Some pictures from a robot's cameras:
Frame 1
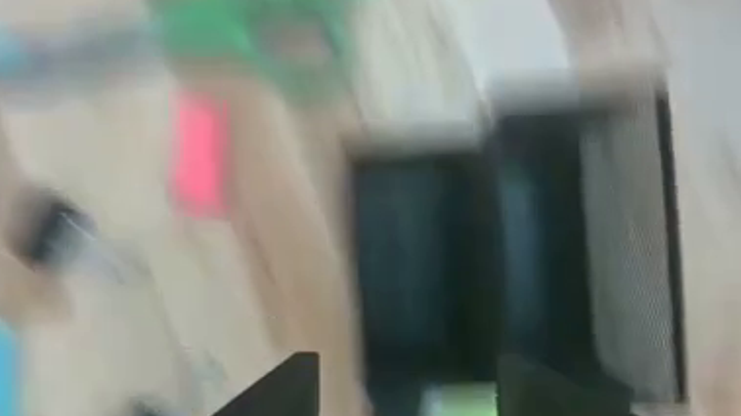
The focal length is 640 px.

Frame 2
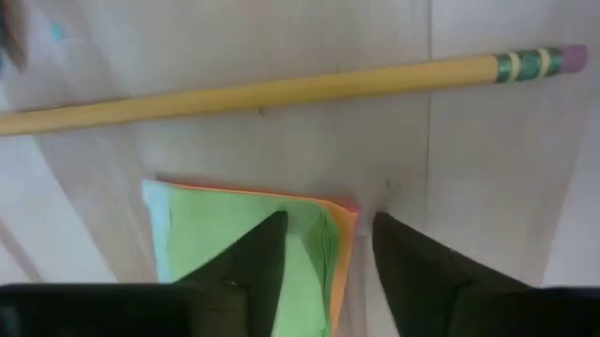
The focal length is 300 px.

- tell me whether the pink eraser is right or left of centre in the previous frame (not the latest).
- Left.
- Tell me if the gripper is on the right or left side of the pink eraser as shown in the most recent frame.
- Left.
